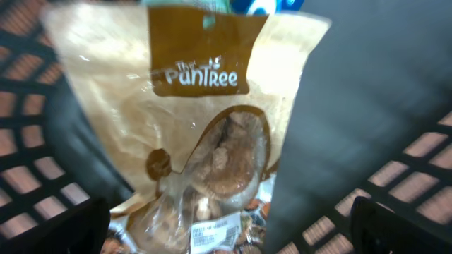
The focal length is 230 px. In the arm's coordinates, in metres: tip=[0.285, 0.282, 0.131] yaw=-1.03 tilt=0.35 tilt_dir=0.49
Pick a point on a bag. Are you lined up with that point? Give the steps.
Bag: pixel (210, 138)
Spot straight below the gripper: (223, 158)
Error right in the picture ≈ -0.010 m
Error up in the picture ≈ 0.016 m
Picture right, in the arm's axes = (cos(yaw), sin(yaw)) = (cos(-1.03), sin(-1.03)) = (0.515, -0.857)
Picture up, in the arm's axes = (-sin(yaw), cos(yaw)) = (0.857, 0.515)
Move = error right × picture right + error up × picture up = -0.010 × (0.515, -0.857) + 0.016 × (0.857, 0.515) = (0.009, 0.017) m
New position = tip + move = (0.285, 0.282) + (0.009, 0.017) = (0.294, 0.299) m
Distance to move = √(0.009² + 0.017²) = 0.019 m
Lined up (within 0.02 m)? 0.019 < 0.02, so yes
